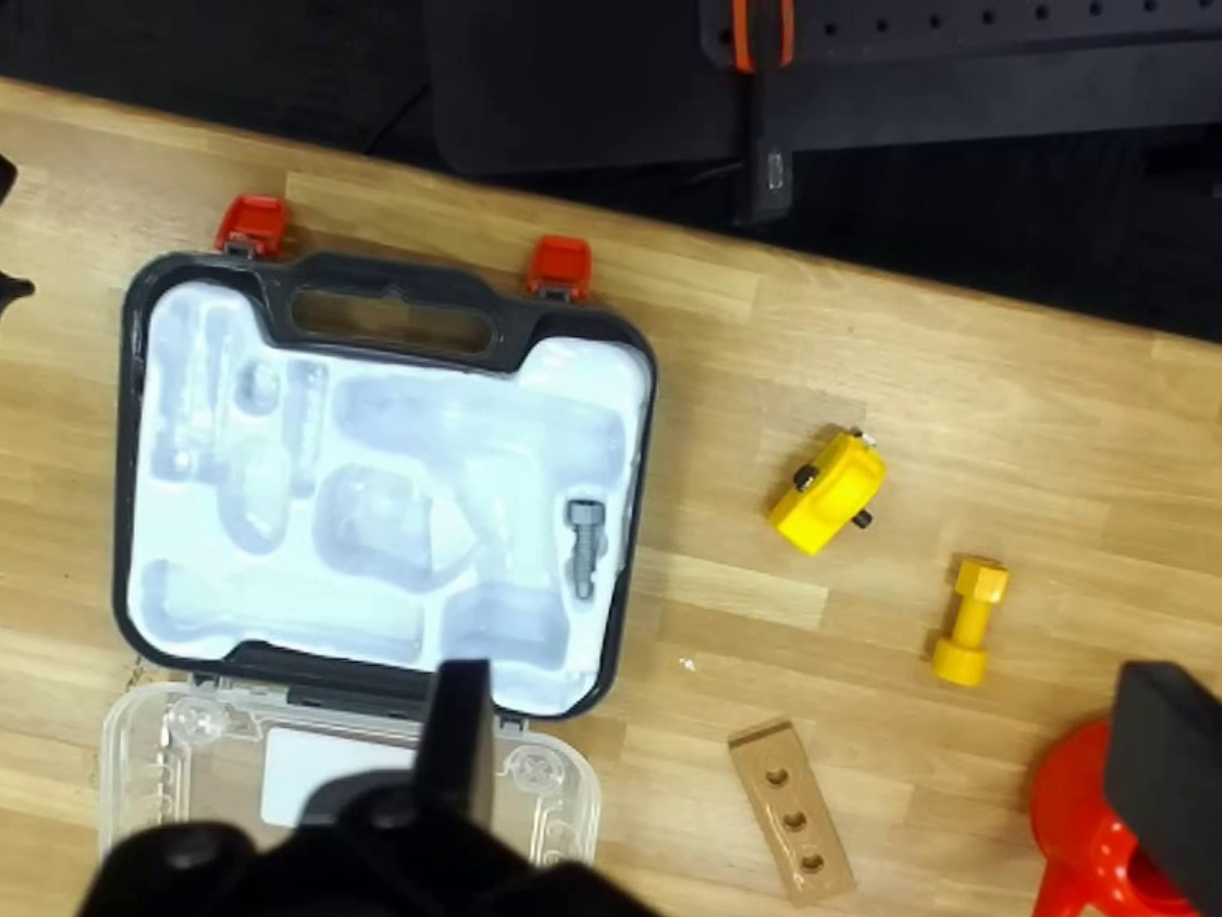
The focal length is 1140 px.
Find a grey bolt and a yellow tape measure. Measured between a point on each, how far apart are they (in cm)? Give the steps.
Grey bolt: at (586, 546), depth ≈ 61.0 cm
Yellow tape measure: at (829, 494), depth ≈ 59.6 cm
Difference across the image ≈ 13.0 cm
Depth difference = 61.0 - 59.6 = 1.4 cm
Distance = √(difference across the image² + depth difference²) = √(13.0² + 1.4²) = 13.1 cm
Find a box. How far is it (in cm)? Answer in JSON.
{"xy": [313, 671], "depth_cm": 63.9}
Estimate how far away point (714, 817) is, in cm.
69.5
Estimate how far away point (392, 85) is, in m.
1.30
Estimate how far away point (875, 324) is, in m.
0.61
